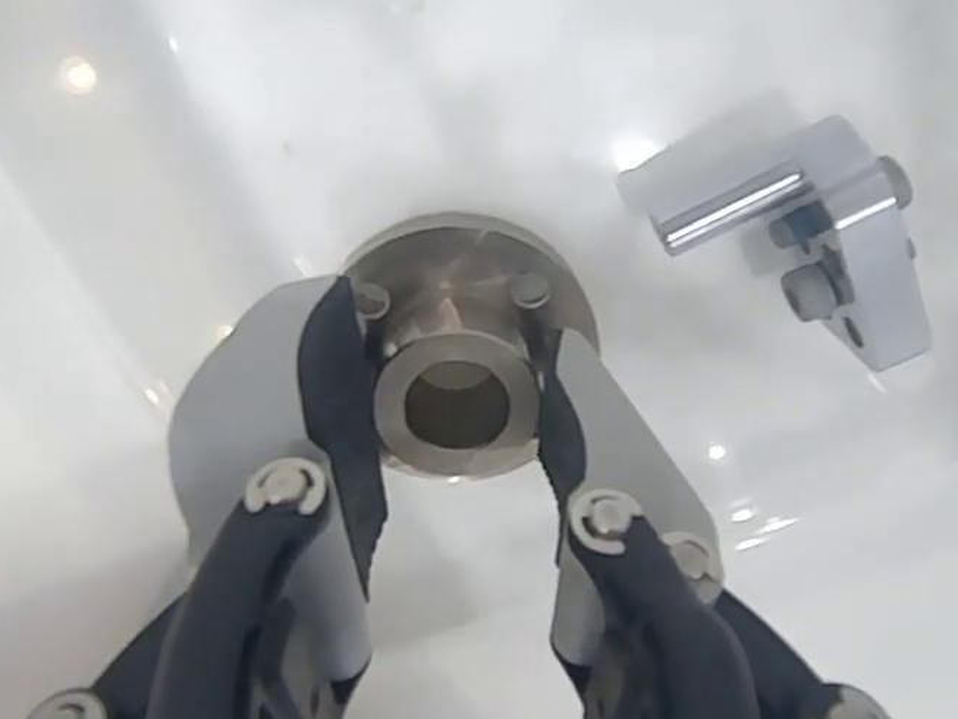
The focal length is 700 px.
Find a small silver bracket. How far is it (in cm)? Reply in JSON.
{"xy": [817, 242], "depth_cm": 12.3}
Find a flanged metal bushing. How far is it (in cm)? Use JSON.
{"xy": [461, 273], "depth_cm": 13.0}
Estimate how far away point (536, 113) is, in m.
0.13
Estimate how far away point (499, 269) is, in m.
0.13
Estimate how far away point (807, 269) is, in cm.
13.0
